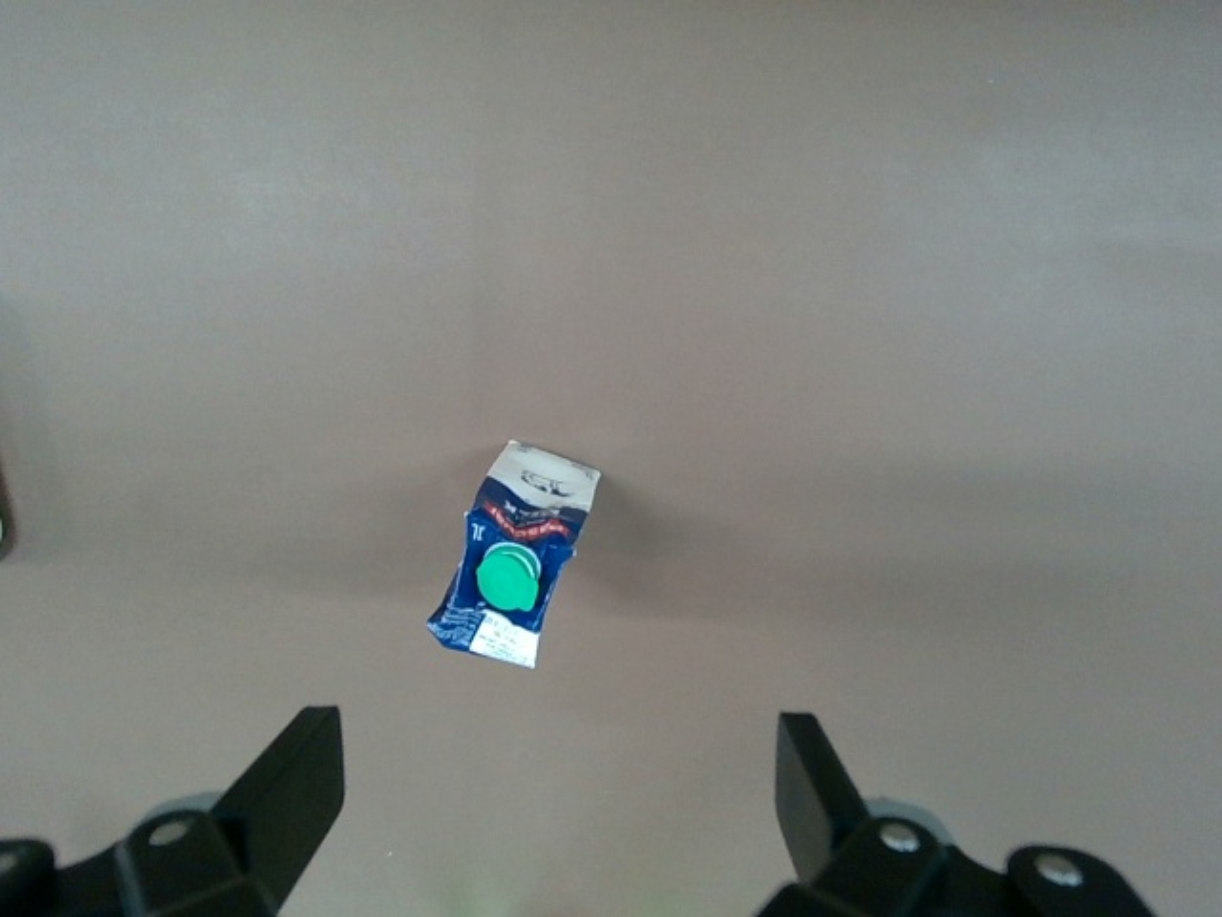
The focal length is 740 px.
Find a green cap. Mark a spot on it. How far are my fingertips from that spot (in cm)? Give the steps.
Where the fingertips would meet: at (566, 730), depth ~ 16.4 cm
Green cap: at (510, 568), depth ~ 38.3 cm
Ahead = object depth - fingertip depth = 38.3 - 16.4 = 21.9 cm
Right of the fingertips ~ -4.4 cm
Down from the fingertips ~ -0.4 cm
Total distance = sqrt(ahead**2 + right**2 + down**2) = sqrt(21.9**2 + (-4.4)**2 + (-0.4)**2) = 22.3 cm
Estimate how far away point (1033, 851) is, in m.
0.101
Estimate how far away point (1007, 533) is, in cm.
57.3
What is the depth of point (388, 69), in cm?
51.2
